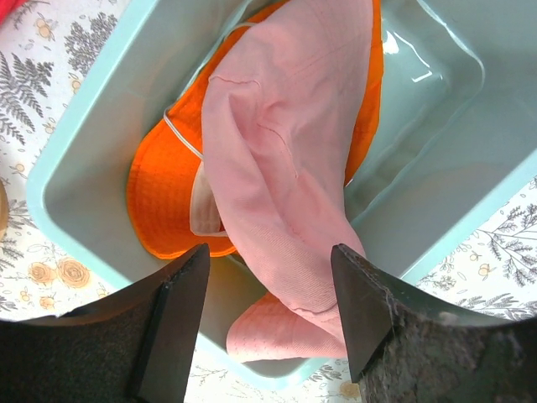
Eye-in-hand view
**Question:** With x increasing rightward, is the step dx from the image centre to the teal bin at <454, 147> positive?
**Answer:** Yes

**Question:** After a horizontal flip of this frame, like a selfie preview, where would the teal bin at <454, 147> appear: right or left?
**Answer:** Left

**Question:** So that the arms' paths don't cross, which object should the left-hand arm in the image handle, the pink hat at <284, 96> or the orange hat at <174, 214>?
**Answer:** The orange hat

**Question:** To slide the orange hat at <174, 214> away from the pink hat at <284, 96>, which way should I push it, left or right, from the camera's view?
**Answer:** Left

